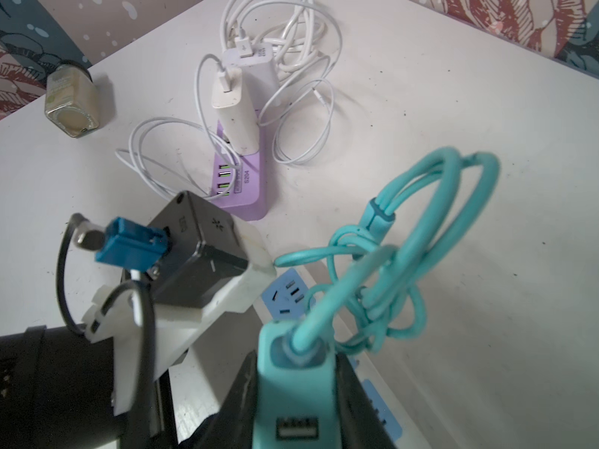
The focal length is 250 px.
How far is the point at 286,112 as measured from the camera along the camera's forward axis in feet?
1.00

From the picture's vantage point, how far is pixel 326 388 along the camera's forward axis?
2.97 inches

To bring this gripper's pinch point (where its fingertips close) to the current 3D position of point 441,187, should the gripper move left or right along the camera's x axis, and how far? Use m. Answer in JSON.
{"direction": "right", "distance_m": 0.038}

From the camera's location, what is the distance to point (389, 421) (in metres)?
0.18

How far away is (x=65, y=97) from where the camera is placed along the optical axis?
317 mm

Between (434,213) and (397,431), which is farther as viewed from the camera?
(397,431)

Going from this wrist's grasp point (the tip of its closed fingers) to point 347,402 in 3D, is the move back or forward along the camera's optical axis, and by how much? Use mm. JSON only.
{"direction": "back", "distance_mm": 24}

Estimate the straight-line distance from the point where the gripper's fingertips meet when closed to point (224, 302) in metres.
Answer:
0.05

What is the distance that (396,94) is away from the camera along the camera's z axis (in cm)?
31.2

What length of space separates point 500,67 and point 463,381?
0.34 m

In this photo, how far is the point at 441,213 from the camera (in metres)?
0.07

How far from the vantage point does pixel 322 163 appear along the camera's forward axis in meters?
0.28

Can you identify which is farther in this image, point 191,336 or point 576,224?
point 576,224

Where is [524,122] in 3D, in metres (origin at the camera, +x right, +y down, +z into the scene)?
(0.243, -0.103, 0.274)

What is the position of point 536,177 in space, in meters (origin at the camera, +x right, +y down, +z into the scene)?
(0.229, -0.042, 0.247)

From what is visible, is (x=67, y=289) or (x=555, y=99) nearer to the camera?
(x=67, y=289)

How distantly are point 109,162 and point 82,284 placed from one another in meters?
0.15

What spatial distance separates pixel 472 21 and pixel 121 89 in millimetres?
540

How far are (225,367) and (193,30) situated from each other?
0.49 meters

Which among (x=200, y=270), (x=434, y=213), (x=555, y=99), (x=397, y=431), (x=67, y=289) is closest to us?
(x=434, y=213)

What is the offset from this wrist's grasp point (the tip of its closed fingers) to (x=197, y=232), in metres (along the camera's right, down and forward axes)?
(-0.044, -0.046, 0.016)

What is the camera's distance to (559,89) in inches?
11.25

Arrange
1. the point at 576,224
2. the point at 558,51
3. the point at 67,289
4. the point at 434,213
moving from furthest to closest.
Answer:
the point at 558,51 > the point at 67,289 > the point at 576,224 > the point at 434,213

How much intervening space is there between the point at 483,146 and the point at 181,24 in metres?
0.50

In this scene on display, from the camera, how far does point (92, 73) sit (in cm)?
40.8

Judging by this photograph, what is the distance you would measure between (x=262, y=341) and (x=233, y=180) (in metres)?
0.18

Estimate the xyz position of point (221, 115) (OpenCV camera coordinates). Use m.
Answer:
(-0.067, -0.088, 0.214)
